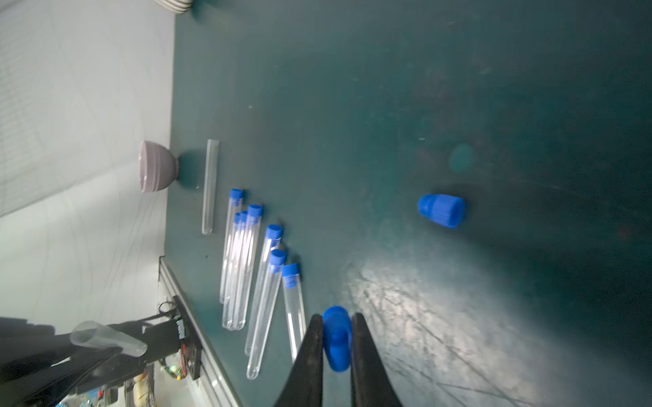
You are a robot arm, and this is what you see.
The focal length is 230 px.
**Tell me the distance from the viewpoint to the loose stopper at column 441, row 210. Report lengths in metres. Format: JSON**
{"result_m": 0.120}

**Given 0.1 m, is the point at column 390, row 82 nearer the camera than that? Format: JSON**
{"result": false}

